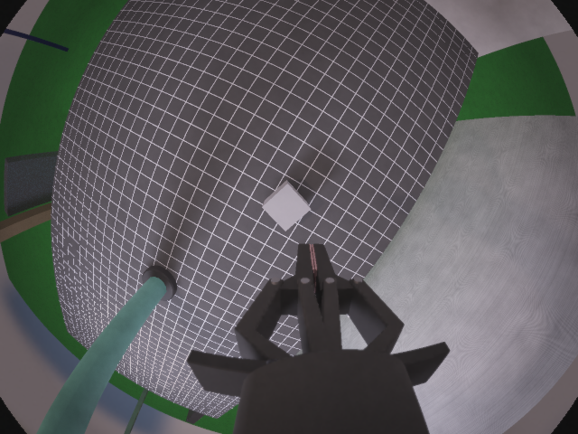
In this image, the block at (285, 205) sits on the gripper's left.
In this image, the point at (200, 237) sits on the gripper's left.
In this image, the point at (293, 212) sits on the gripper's left.
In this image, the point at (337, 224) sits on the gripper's right.
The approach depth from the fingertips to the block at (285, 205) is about 17.6 centimetres.
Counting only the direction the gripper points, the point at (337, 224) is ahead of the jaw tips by 23.5 centimetres.
